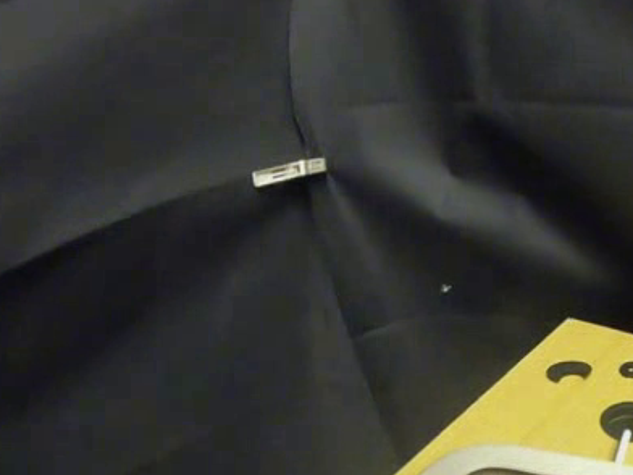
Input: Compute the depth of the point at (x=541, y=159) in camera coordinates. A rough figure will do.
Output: Roughly 58 centimetres
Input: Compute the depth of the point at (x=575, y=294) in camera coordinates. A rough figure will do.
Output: Roughly 60 centimetres
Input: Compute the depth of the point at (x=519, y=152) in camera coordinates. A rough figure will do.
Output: Roughly 60 centimetres
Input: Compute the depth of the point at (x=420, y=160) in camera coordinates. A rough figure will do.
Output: Roughly 72 centimetres
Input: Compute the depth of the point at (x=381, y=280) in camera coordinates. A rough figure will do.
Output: Roughly 82 centimetres
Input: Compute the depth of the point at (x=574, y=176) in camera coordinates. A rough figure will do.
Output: Roughly 55 centimetres
